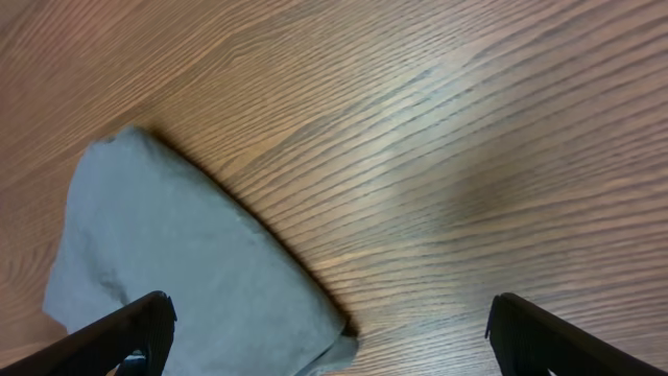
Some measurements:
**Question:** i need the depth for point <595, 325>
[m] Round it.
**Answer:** Roughly 0.25 m.

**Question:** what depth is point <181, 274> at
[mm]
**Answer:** That's 344 mm.

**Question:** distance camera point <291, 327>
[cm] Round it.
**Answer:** It's roughly 30 cm from the lens.

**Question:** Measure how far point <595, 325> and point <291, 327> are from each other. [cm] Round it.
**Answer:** About 23 cm apart.

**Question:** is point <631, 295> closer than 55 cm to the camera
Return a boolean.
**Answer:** true

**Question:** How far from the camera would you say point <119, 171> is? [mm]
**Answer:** Its depth is about 347 mm.

